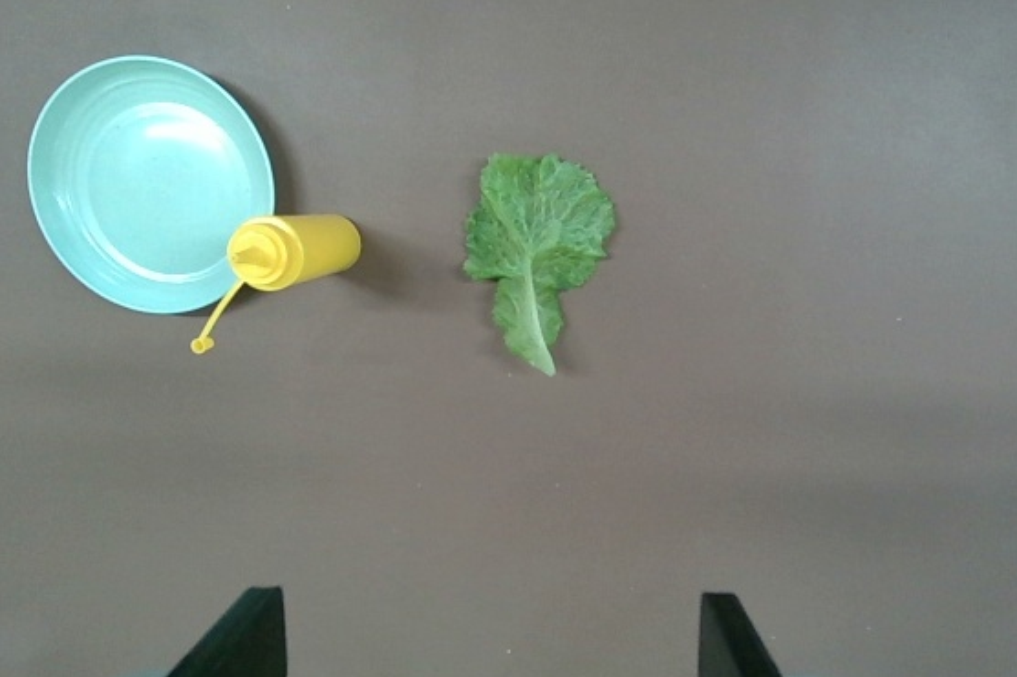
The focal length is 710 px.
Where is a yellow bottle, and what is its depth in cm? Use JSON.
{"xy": [275, 251], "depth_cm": 43.2}
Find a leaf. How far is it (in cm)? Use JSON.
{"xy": [538, 227], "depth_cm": 55.8}
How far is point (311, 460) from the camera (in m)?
0.62
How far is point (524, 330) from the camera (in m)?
0.56
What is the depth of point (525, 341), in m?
0.56
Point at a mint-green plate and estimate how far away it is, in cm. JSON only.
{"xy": [149, 163], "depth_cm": 56.9}
